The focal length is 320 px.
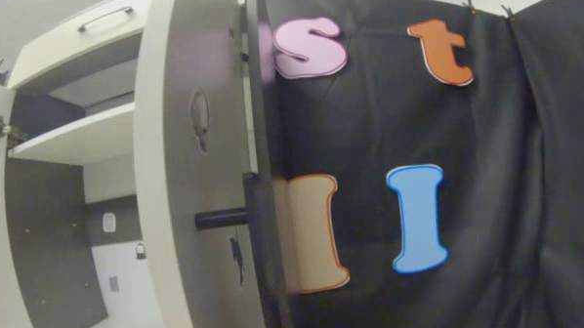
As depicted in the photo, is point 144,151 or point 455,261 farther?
point 455,261

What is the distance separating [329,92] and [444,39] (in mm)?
388

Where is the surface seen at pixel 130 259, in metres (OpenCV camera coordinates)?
(-0.400, 0.234, 0.656)

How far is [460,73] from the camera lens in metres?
0.735

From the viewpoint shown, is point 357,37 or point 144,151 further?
point 357,37

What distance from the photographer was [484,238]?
0.671 metres

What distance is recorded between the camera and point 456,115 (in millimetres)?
730

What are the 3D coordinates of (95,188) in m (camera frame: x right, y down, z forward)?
(-0.503, 0.036, 0.688)

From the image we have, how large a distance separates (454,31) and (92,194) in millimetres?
1096

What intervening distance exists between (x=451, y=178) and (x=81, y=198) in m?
0.940

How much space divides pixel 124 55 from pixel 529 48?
1059 mm

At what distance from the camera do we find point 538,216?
65.4cm

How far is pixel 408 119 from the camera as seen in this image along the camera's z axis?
28.85 inches

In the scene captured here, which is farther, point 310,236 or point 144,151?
point 310,236

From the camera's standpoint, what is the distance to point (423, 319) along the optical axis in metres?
0.670

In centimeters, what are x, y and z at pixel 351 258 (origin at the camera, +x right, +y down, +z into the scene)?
(14.2, 25.4, 70.8)

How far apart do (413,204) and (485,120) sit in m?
0.344

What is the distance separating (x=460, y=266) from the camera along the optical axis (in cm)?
67.8

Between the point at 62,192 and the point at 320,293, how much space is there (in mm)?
707

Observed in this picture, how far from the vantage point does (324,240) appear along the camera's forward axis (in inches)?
28.20

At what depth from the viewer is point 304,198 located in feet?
2.389
